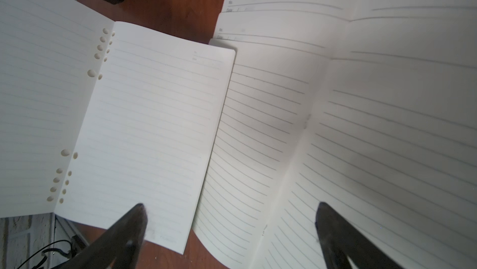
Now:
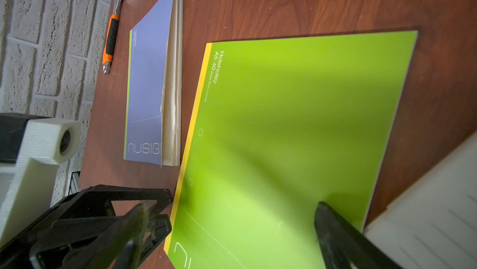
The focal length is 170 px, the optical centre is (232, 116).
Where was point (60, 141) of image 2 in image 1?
moved
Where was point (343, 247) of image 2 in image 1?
on the gripper
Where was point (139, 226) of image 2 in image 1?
on the gripper
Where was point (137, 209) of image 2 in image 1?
on the gripper
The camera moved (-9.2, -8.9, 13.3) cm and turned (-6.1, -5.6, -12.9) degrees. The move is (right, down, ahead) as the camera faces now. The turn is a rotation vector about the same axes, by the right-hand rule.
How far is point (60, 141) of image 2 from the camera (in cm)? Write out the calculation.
In image 1: it moved, so can't triangulate
Estimated depth ≈ 14.7 cm
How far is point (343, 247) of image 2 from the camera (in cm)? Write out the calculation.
In image 1: it moves with the camera, so can't triangulate
Estimated depth ≈ 7.4 cm
